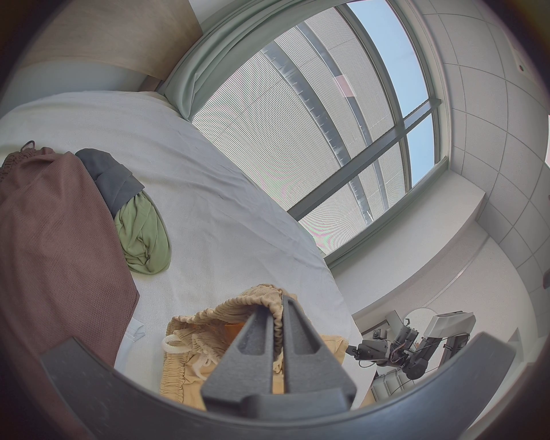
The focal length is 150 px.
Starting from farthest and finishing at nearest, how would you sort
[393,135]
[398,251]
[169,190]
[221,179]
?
[398,251], [393,135], [221,179], [169,190]

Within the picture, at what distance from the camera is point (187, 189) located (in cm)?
39.8

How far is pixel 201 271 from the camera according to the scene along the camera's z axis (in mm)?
283

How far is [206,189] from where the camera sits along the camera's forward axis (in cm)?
48.9

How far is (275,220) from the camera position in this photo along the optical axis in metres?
0.95

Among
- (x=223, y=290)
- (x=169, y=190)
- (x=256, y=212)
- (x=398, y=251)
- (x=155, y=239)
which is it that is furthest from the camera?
(x=398, y=251)

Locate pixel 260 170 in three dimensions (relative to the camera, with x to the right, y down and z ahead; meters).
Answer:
(-0.126, -0.441, 1.265)

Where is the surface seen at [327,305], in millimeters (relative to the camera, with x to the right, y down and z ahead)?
(285, 460, 710)

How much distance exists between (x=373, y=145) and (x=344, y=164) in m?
0.41

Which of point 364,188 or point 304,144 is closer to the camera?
point 304,144

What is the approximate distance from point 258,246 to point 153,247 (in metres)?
0.38

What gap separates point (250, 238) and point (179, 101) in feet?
3.01

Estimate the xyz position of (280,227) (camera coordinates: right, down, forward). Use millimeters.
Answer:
(34, 45, 931)

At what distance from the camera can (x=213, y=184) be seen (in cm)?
56.1

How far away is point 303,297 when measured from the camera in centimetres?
55.9

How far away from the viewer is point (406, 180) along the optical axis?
1.69m

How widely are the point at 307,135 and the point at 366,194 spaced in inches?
40.62

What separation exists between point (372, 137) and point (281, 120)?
1049mm

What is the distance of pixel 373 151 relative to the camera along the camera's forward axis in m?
1.29

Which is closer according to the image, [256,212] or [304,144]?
[256,212]

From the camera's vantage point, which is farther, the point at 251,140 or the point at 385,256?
the point at 385,256

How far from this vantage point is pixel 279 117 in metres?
1.01

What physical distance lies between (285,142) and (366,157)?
0.87 metres
